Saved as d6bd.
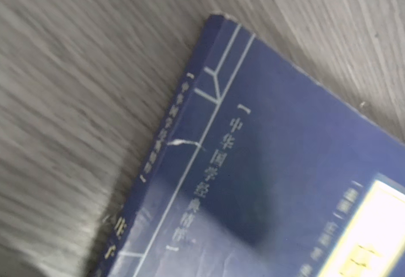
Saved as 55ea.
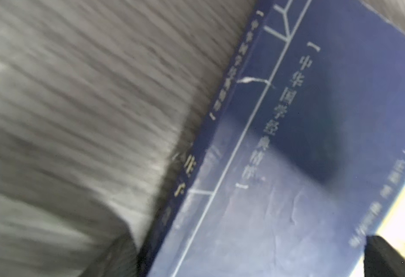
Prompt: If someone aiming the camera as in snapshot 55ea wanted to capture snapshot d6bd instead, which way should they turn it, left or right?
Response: right

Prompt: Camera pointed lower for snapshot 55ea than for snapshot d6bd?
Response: yes

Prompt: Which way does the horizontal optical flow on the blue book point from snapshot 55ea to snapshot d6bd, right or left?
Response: left

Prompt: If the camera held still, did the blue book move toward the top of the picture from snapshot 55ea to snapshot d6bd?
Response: no

